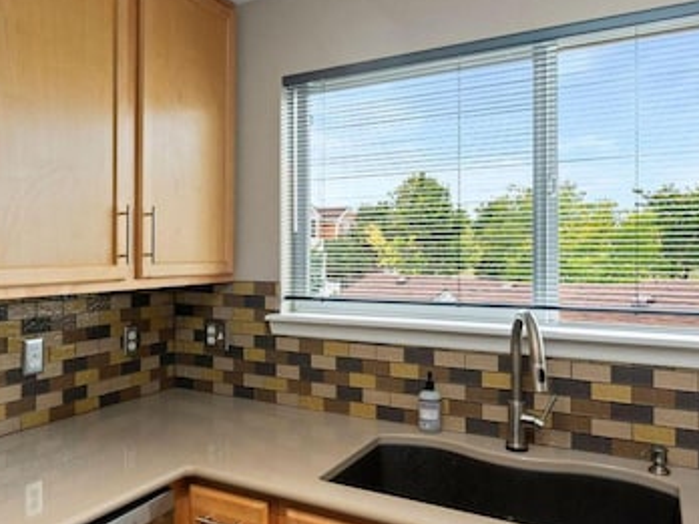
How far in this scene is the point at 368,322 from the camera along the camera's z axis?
197 centimetres

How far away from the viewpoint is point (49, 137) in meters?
1.48

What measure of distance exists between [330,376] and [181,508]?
698 millimetres

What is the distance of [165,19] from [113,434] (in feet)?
4.24

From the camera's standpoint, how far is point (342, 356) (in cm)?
204

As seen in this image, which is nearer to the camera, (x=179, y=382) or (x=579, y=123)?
(x=579, y=123)

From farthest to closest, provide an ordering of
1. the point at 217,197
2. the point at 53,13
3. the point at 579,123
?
the point at 217,197, the point at 579,123, the point at 53,13

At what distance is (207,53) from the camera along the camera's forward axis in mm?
2065

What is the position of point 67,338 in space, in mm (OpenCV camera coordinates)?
(-936, 252, 1920)

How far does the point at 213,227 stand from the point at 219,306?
331 millimetres

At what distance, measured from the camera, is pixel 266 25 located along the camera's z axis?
219 centimetres

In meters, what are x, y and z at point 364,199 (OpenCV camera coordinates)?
(0.04, -0.21, 2.07)

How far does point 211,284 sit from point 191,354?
31 centimetres

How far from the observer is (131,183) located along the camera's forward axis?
174 cm

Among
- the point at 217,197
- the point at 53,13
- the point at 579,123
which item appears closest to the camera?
the point at 53,13

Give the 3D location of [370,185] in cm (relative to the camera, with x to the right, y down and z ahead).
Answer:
(6, -26, 206)

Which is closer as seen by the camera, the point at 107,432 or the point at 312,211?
the point at 107,432

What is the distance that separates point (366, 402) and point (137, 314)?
911 millimetres

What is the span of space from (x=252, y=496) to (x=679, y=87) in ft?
4.96

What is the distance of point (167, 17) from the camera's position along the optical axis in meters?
1.88

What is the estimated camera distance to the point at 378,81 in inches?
80.8

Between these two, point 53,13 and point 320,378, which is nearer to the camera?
point 53,13

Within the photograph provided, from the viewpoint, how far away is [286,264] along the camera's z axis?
85.2 inches
